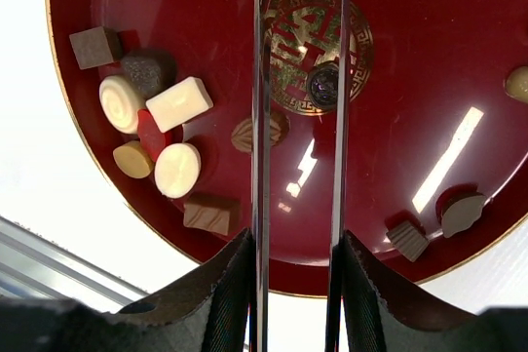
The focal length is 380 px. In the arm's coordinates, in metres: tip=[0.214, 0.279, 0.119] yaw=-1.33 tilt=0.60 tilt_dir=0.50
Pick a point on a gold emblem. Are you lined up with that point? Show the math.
Gold emblem: at (307, 19)
Going straight down, the gripper lands at: (326, 174)
Error right in the image: about -0.013 m
Error up in the image: about 0.091 m
Image right, in the arm's axes = (cos(yaw), sin(yaw)) = (cos(-1.33), sin(-1.33)) = (0.238, -0.971)
Image up, in the arm's axes = (-sin(yaw), cos(yaw)) = (0.971, 0.238)
Move = error right * image right + error up * image up = -0.013 * (0.238, -0.971) + 0.091 * (0.971, 0.238) = (0.085, 0.034) m
Goal = tip + move = (0.214, 0.279) + (0.085, 0.034) = (0.299, 0.313) m
Distance to move = sqrt(0.085^2 + 0.034^2) = 0.092 m
Lined up (within 0.02 m)? 0.092 >= 0.02, so no
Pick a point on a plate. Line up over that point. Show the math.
Plate: at (439, 37)
Going straight down, the gripper lands at: (326, 174)
Error right in the image: about 0.060 m
Error up in the image: about 0.082 m
Image right, in the arm's axes = (cos(yaw), sin(yaw)) = (cos(-1.33), sin(-1.33)) = (0.238, -0.971)
Image up, in the arm's axes = (-sin(yaw), cos(yaw)) = (0.971, 0.238)
Move = error right * image right + error up * image up = 0.060 * (0.238, -0.971) + 0.082 * (0.971, 0.238) = (0.094, -0.039) m
Goal = tip + move = (0.214, 0.279) + (0.094, -0.039) = (0.308, 0.240) m
Distance to move = sqrt(0.094^2 + (-0.039)^2) = 0.102 m
Lined up to begin with (within 0.02 m)? 0.102 >= 0.02, so no
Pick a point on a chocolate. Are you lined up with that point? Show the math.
Chocolate: at (97, 47)
Going straight down, the gripper lands at: (326, 174)
Error right in the image: about -0.135 m
Error up in the image: about 0.076 m
Image right, in the arm's axes = (cos(yaw), sin(yaw)) = (cos(-1.33), sin(-1.33)) = (0.238, -0.971)
Image up, in the arm's axes = (-sin(yaw), cos(yaw)) = (0.971, 0.238)
Move = error right * image right + error up * image up = -0.135 * (0.238, -0.971) + 0.076 * (0.971, 0.238) = (0.042, 0.149) m
Goal = tip + move = (0.214, 0.279) + (0.042, 0.149) = (0.256, 0.428) m
Distance to move = sqrt(0.042^2 + 0.149^2) = 0.155 m
Lined up (within 0.02 m)? 0.155 >= 0.02, so no
